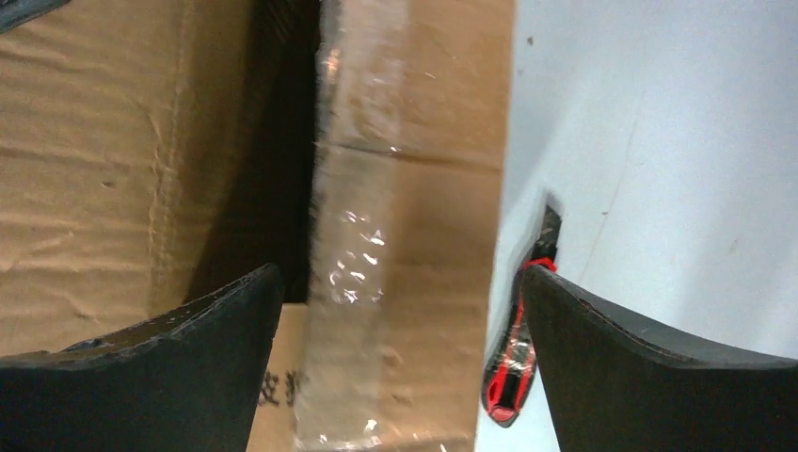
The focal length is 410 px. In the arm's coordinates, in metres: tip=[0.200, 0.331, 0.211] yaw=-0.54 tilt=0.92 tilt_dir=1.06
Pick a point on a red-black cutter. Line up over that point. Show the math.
Red-black cutter: pixel (511, 364)
Spot straight below the gripper: (400, 275)
Gap right in the picture ≈ 0.081 m
Gap up in the picture ≈ -0.094 m
Picture right, in the arm's axes = (cos(yaw), sin(yaw)) = (cos(-0.54), sin(-0.54)) = (0.858, -0.514)
Picture up, in the arm's axes = (-sin(yaw), cos(yaw)) = (0.514, 0.858)
Move = gap right * picture right + gap up * picture up = 0.081 * (0.858, -0.514) + (-0.094) * (0.514, 0.858) = (0.021, -0.122) m
Goal = tip + move = (0.200, 0.331) + (0.021, -0.122) = (0.221, 0.209) m
Length of the move = sqrt(0.021^2 + (-0.122)^2) = 0.124 m
Already lined up (within 0.02 m)? 0.124 >= 0.02, so no
